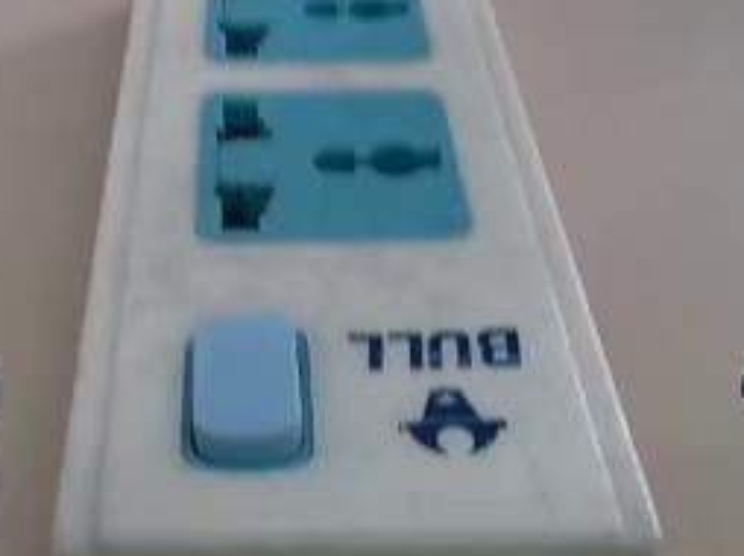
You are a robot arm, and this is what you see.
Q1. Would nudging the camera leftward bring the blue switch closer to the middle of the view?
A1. Yes.

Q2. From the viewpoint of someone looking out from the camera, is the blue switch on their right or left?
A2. Left.

